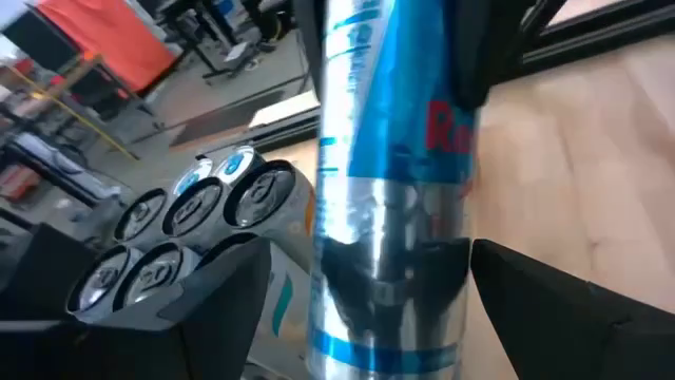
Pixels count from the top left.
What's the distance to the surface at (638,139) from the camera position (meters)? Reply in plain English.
0.329 m or so.
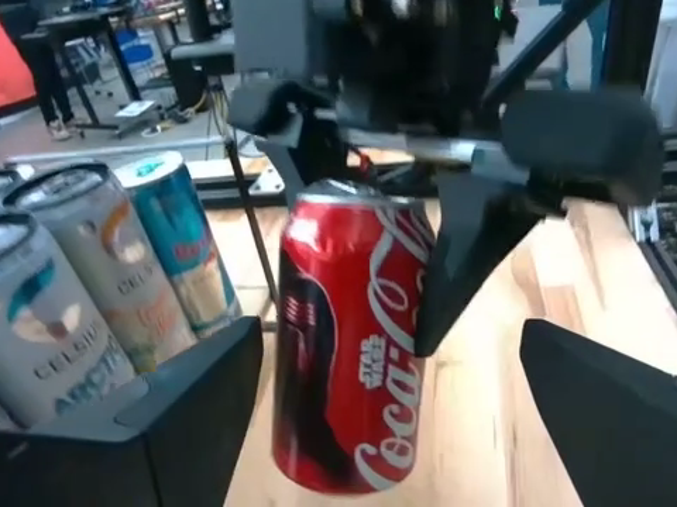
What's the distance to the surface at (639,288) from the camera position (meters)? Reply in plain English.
0.382 m or so.
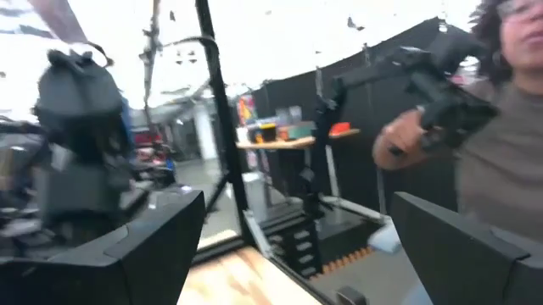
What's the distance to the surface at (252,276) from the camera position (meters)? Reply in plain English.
0.654 m or so.
